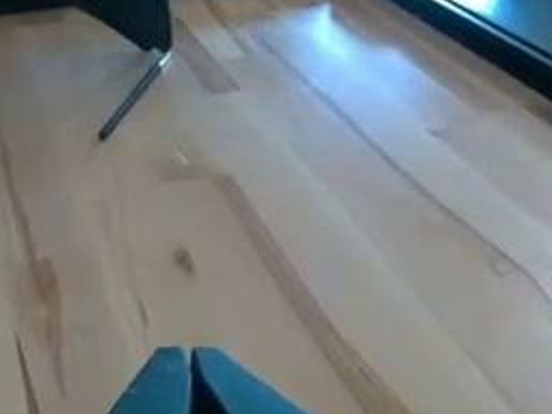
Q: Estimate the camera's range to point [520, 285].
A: about 34.7 cm
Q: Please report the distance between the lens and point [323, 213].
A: about 38.1 cm
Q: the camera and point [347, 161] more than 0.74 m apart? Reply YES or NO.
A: NO
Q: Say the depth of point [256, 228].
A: about 36.5 cm
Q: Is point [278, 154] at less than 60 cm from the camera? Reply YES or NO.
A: YES
